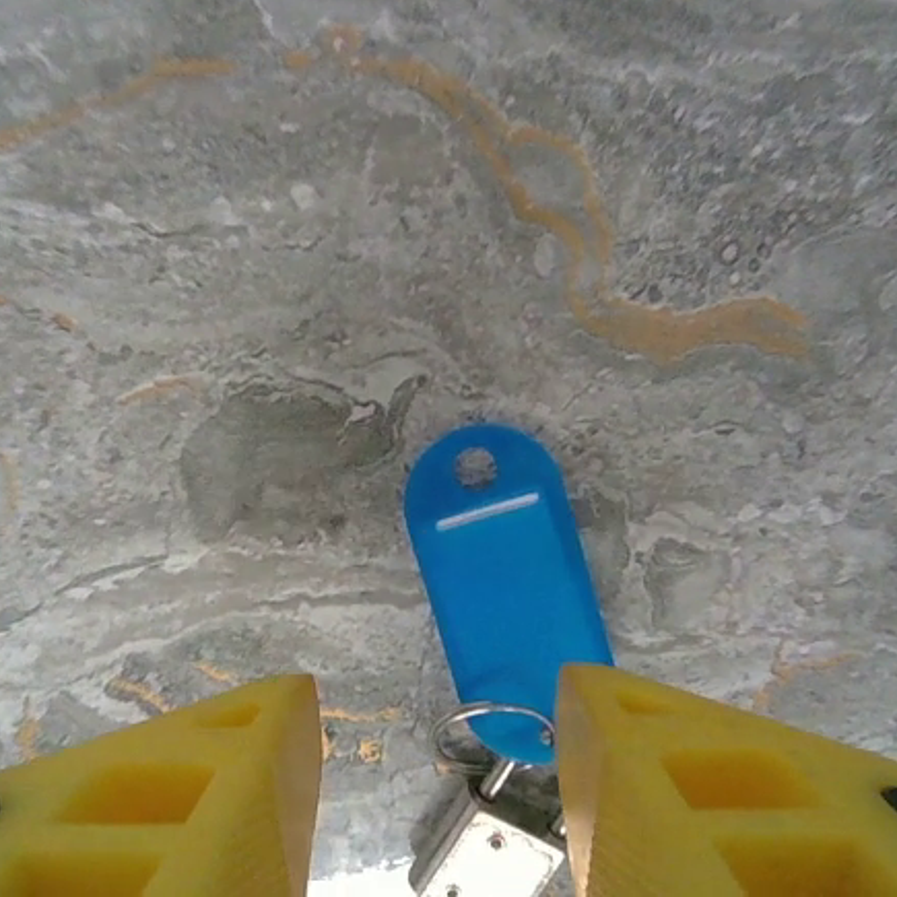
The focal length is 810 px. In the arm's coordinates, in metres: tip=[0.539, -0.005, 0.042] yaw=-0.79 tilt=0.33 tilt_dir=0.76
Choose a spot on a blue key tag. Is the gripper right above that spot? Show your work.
Blue key tag: pixel (504, 578)
Where the gripper would land: (436, 638)
Gap right in the image ≈ 0.009 m
Gap up in the image ≈ 0.009 m
Image right, in the arm's axes = (cos(yaw), sin(yaw)) = (cos(-0.79), sin(-0.79)) = (0.704, -0.710)
Image up, in the arm's axes = (-sin(yaw), cos(yaw)) = (0.710, 0.704)
Move = gap right × image right + gap up × image up = 0.009 × (0.704, -0.710) + 0.009 × (0.710, 0.704) = (0.013, 0.000) m
Goal = tip + move = (0.539, -0.005) + (0.013, 0.000) = (0.552, -0.005) m
Length of the move = √(0.013² + 0.000²) = 0.013 m
Lined up (within 0.02 m)? 0.013 < 0.02, so yes
